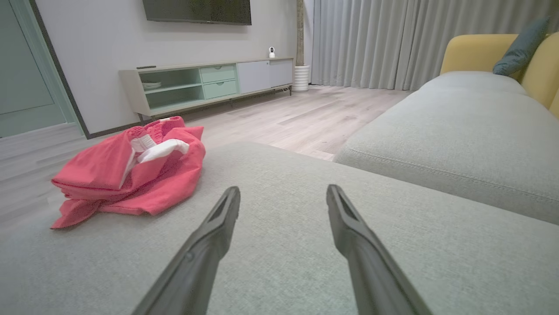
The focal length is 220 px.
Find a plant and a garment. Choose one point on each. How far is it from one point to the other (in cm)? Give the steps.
Plant: pixel (299, 61), depth ~ 331.4 cm
Garment: pixel (131, 176), depth ~ 28.5 cm
Gap across the image ~ 181.8 cm
Depth gap = 331.4 - 28.5 = 302.9 cm
Straight-line distance = sqrt(gap across the image**2 + depth gap**2) = sqrt(181.8**2 + 302.9**2) = 353.3 cm
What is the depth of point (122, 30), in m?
1.777
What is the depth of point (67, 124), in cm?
232.1
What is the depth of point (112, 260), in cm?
22.3
